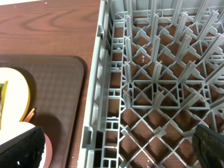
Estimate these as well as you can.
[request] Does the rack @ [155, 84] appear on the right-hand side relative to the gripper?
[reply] yes
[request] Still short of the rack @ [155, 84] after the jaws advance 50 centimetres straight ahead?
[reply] no
